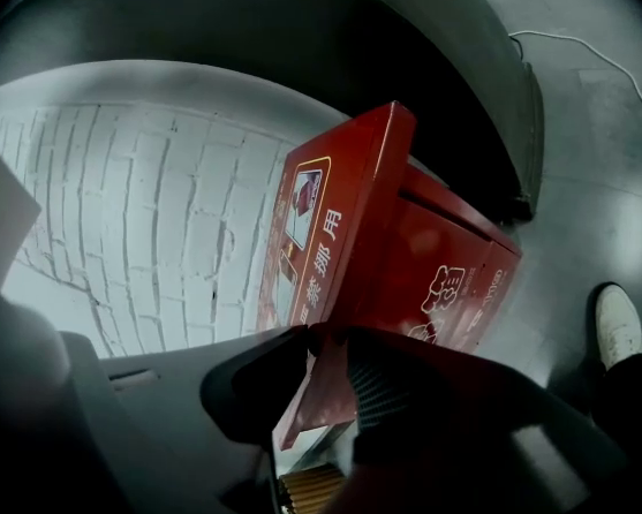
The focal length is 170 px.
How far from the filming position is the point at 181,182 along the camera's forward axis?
0.769 ft

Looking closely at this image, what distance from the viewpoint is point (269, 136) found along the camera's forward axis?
250 mm

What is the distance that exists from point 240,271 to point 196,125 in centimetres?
27.2

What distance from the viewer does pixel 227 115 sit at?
212mm

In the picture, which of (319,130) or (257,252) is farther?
(257,252)

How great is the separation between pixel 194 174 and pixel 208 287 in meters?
0.21

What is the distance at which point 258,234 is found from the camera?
1.034 ft

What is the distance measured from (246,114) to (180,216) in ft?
0.66

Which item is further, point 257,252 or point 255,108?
point 257,252

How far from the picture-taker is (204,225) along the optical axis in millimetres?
275

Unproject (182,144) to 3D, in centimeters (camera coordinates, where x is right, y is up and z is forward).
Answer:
(-22.9, 17.8, 21.1)

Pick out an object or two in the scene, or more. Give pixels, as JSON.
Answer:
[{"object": "fire extinguisher box", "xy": [458, 264]}, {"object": "white shoe", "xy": [618, 322]}]

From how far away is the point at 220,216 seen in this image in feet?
0.92

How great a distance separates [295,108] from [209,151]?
0.16 m

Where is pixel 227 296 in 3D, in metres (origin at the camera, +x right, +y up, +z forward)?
(-0.194, -0.084, 0.339)

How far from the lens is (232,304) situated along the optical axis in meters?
0.35

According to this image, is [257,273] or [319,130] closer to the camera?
[319,130]

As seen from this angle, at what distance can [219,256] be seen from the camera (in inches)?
11.98
